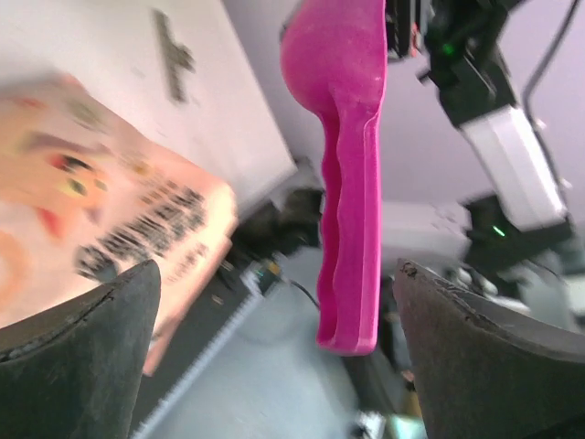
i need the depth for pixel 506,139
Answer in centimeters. 38.2 cm
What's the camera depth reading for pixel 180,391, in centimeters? 47.0 cm
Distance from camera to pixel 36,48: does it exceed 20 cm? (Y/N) Y
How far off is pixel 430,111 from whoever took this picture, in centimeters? 75.2 cm
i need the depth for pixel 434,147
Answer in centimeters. 78.1 cm
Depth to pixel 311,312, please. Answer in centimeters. 75.6 cm
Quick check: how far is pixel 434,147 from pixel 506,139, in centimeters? 41.0 cm
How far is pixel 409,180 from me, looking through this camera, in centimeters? 83.6 cm
